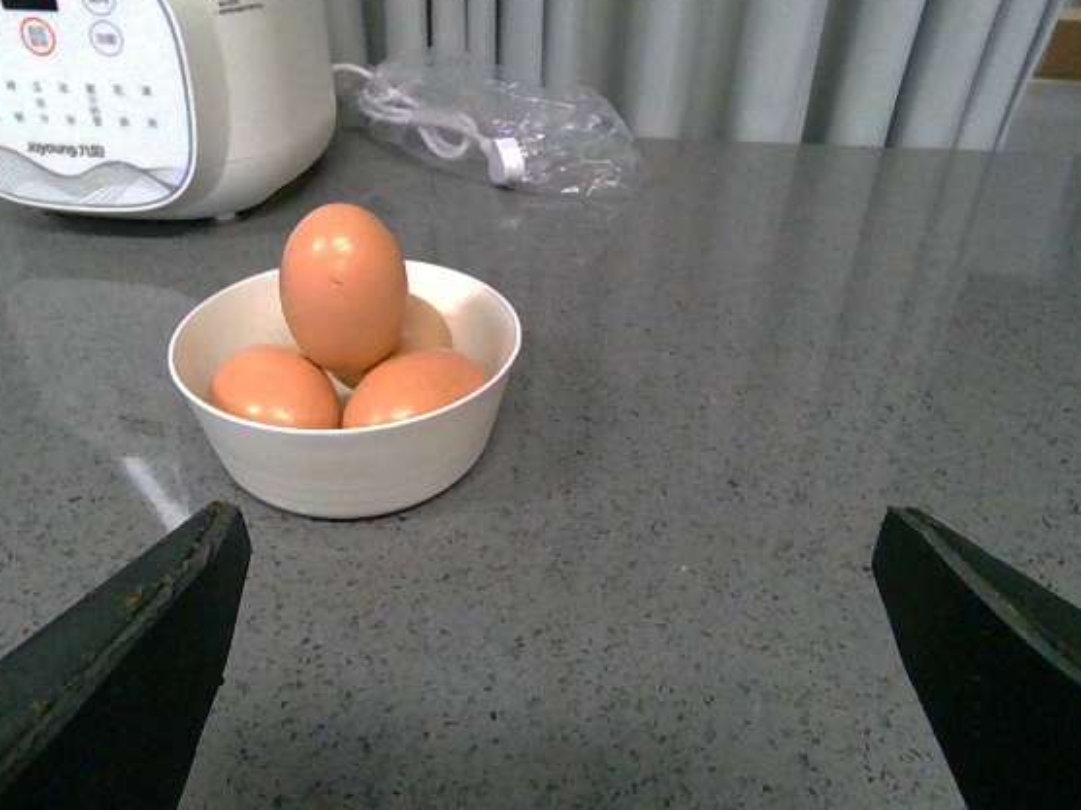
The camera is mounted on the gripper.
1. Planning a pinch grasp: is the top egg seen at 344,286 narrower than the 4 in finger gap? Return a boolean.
true
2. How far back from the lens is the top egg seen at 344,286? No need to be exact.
The top egg seen at 344,286 sits about 10 in away.
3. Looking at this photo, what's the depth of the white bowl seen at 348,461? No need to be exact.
It's 9 in away.
